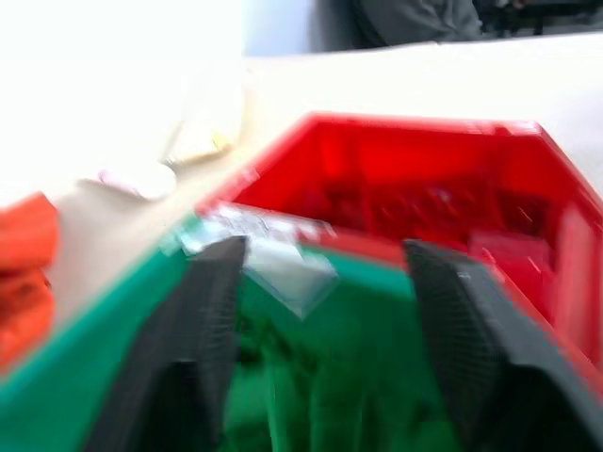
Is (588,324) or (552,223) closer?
(588,324)

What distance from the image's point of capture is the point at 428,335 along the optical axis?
84 millimetres

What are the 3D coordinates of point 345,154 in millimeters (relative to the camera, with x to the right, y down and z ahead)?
(32, -51, 264)

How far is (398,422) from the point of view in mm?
154

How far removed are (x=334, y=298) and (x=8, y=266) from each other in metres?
0.266

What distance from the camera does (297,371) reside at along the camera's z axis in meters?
0.181

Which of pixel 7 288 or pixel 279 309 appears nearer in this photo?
pixel 279 309

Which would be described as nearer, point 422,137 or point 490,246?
point 490,246

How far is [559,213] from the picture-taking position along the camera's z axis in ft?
0.636

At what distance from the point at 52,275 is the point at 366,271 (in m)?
0.303

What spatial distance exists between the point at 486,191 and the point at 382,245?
10.6 cm

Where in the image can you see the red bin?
[429, 179]

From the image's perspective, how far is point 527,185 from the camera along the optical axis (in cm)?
20.6

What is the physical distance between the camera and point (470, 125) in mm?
214

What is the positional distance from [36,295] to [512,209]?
31.2cm

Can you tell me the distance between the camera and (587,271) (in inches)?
6.12

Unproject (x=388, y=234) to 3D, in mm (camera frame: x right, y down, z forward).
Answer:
(51, 4, 216)

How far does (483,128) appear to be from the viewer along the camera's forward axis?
209 millimetres
